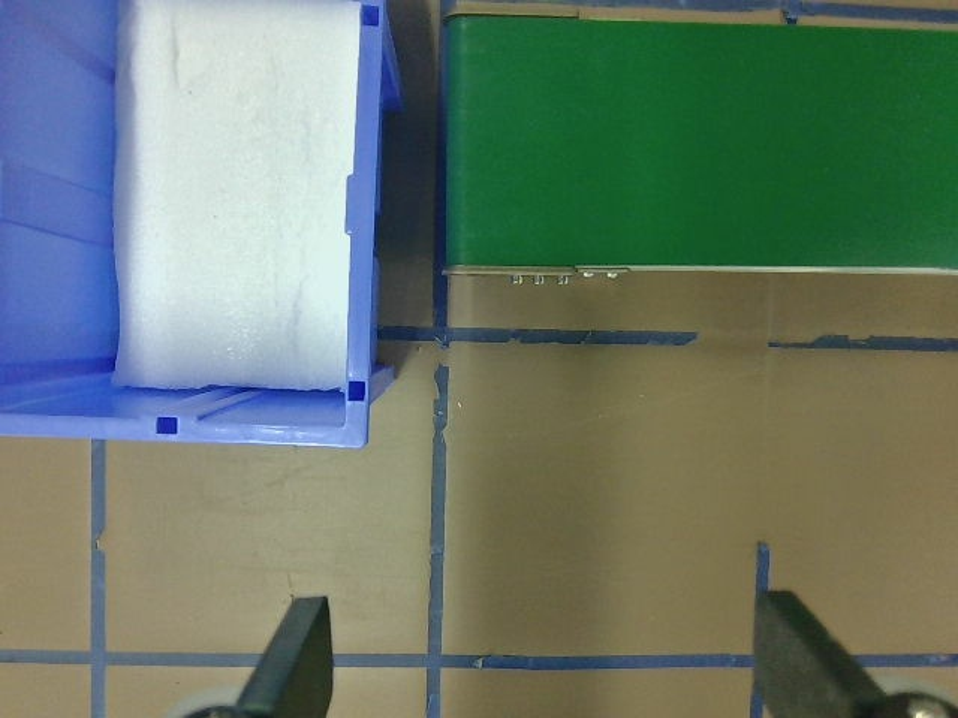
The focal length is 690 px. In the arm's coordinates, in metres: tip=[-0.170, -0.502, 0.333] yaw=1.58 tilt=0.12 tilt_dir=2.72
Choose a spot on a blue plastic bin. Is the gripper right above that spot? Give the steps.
Blue plastic bin: pixel (57, 44)
Where the gripper would land: (481, 441)
Offset right in the image ≈ -0.238 m
Offset up in the image ≈ 0.241 m
Image right, in the arm's axes = (cos(yaw), sin(yaw)) = (cos(1.58), sin(1.58)) = (-0.009, 1.000)
Image up, in the arm's axes = (-sin(yaw), cos(yaw)) = (-1.000, -0.009)
Move = offset right × image right + offset up × image up = -0.238 × (-0.009, 1.000) + 0.241 × (-1.000, -0.009) = (-0.239, -0.240) m
Goal = tip + move = (-0.170, -0.502) + (-0.239, -0.240) = (-0.409, -0.742) m
Distance to move = √((-0.239)² + (-0.240)²) = 0.339 m
Lined up (within 0.02 m)? 0.339 ≥ 0.02, so no
